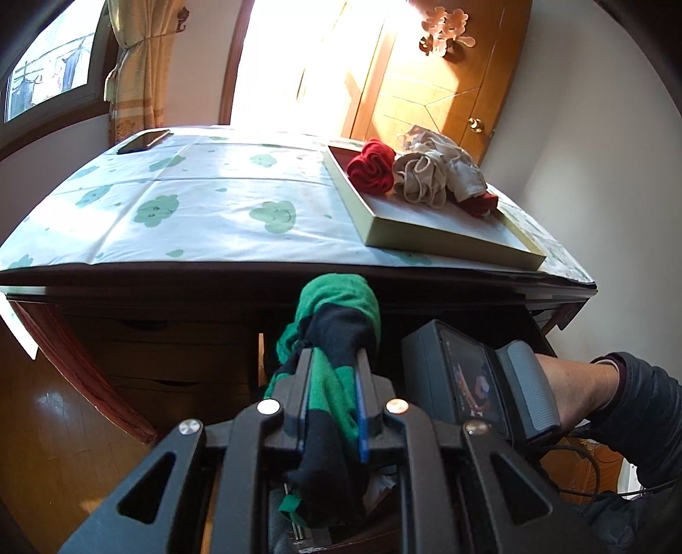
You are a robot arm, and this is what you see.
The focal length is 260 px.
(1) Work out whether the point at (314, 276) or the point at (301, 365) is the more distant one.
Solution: the point at (314, 276)
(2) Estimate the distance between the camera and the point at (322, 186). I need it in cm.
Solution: 31 centimetres
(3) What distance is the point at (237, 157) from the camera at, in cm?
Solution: 35 centimetres
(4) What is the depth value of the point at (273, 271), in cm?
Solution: 18 centimetres
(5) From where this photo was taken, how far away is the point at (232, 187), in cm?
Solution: 26 centimetres
